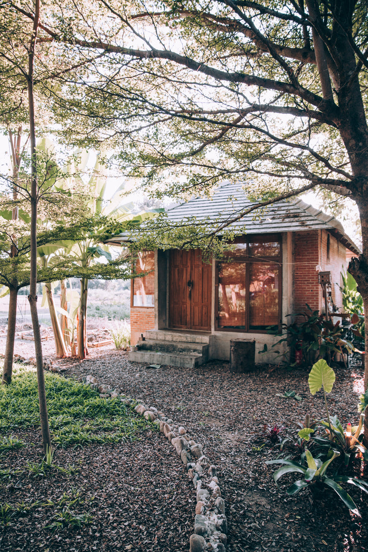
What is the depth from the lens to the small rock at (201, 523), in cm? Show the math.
Opposite edges: (201, 514), (200, 535)
True span parallel to the image plane: about 16.0 cm
Span in pixels = sqrt((201 - 200)^2 + (535 - 514)^2) = 21 px
Focal length: about 300 px
Distance from the camera = focal length * true span / span in pixels = 300 * 16.0 / 21 = 228.6 cm
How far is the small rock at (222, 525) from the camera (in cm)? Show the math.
Opposite edges: (222, 515), (223, 533)
True span parallel to the image plane: about 14.3 cm
Span in pixels = sqrt((223 - 222)^2 + (533 - 515)^2) = 18 px
Distance from the camera = focal length * true span / span in pixels = 300 * 14.3 / 18 = 238.3 cm
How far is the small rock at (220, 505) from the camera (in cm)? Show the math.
Opposite edges: (219, 496), (220, 514)
True span parallel to the image plane: about 15.0 cm
Span in pixels = sqrt((220 - 219)^2 + (514 - 496)^2) = 18 px
Distance from the camera = focal length * true span / span in pixels = 300 * 15.0 / 18 = 250.0 cm
